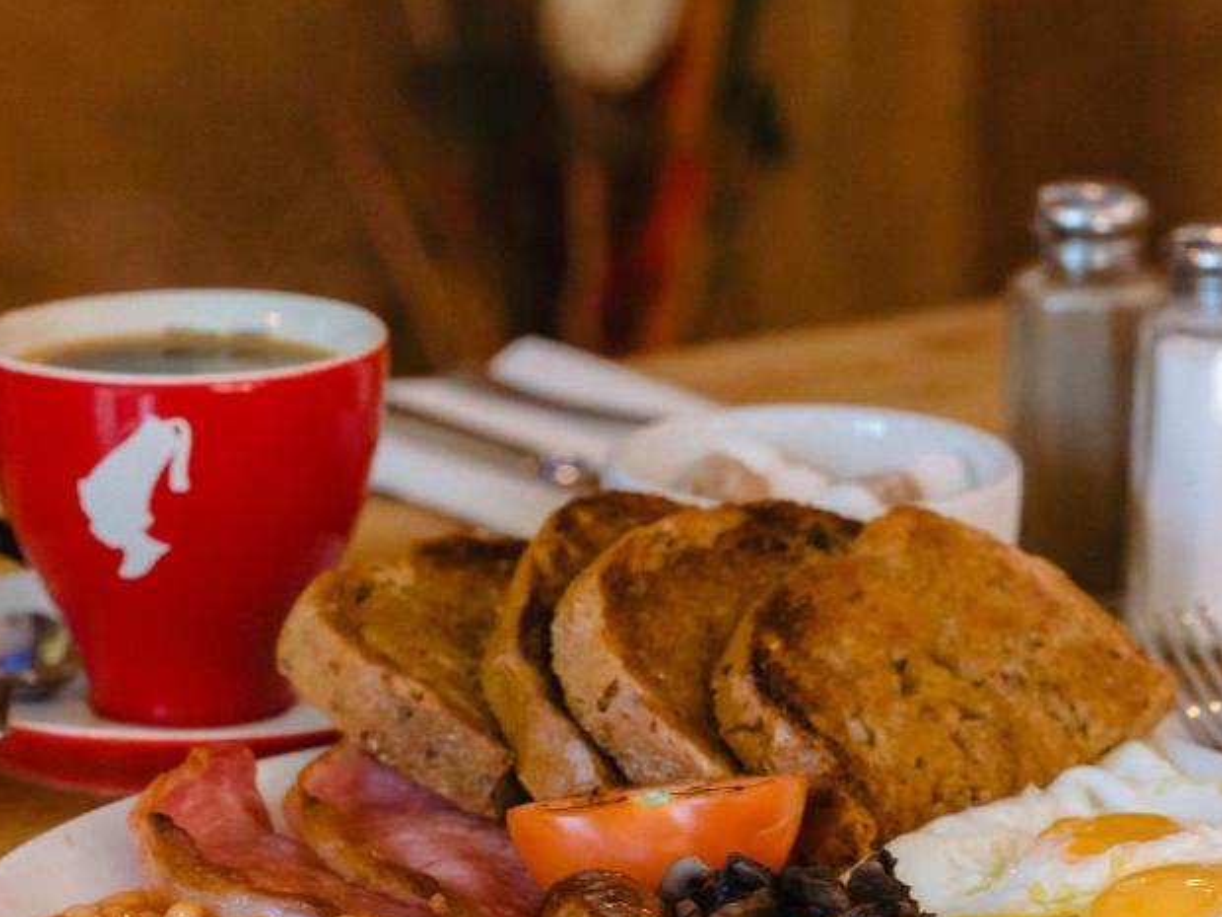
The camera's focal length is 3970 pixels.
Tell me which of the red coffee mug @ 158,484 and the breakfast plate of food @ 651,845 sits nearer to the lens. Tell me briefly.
The breakfast plate of food, it seems.
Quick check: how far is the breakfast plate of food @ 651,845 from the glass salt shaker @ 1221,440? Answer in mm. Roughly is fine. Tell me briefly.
Estimated: 289 mm.
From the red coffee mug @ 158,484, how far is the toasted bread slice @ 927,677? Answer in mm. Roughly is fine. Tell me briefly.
Somewhere around 192 mm.
